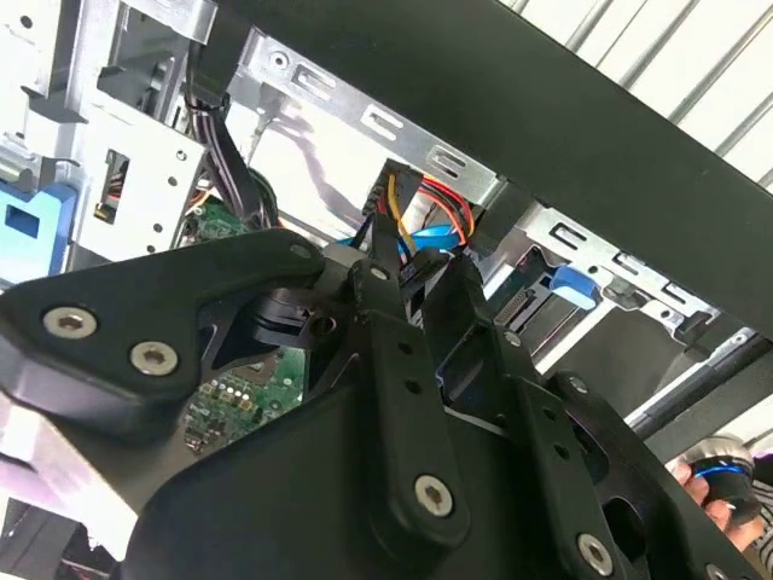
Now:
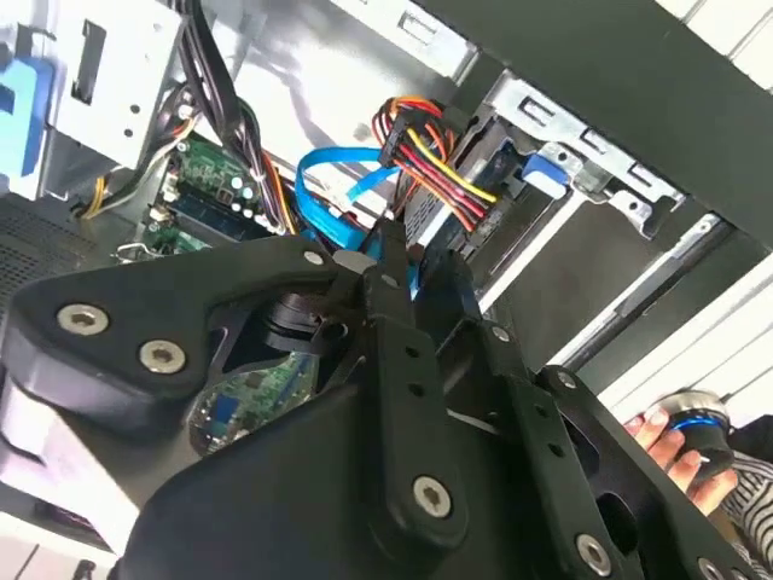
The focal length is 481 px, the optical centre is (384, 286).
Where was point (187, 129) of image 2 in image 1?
[204, 197]
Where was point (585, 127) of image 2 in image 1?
[618, 250]
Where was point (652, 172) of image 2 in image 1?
[686, 289]
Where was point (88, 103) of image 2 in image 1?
[111, 222]
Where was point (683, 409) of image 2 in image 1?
[706, 456]
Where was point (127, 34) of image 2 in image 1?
[150, 161]
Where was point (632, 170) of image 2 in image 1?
[666, 288]
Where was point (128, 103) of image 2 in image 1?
[151, 222]
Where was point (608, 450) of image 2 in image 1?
on the gripper
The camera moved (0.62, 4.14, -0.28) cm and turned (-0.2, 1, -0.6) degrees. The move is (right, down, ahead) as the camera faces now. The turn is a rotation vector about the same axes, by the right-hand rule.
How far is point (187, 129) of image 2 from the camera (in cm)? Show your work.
In image 1: (204, 197)
Lens distortion: small
With the camera's turn undone = (204, 197) rotated by (0.2, -1, 0.6) degrees = (195, 193)
Disparity in y = 193 - 129 = 64 px
Pixels from centre = 193 - 286 = -93 px
Depth = (focal length · move down - pixels from centre · move ahead) / disparity = (481 · 4.14 - (-93) · (-0.28)) / 64 = (1991.34 - 26.04) / 64 = 1965.3 / 64 = 30.7 cm
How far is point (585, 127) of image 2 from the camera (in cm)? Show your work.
In image 1: (618, 250)
Lens distortion: small
With the camera's turn undone = (618, 250) rotated by (0.2, -1, 0.6) degrees = (608, 251)
Disparity in y = 251 - 127 = 124 px
Pixels from centre = 251 - 286 = -35 px
Depth = (focal length · move down - pixels from centre · move ahead) / disparity = (481 · 4.14 - (-35) · (-0.28)) / 124 = (1991.34 - 9.8) / 124 = 1981.54 / 124 = 16.0 cm
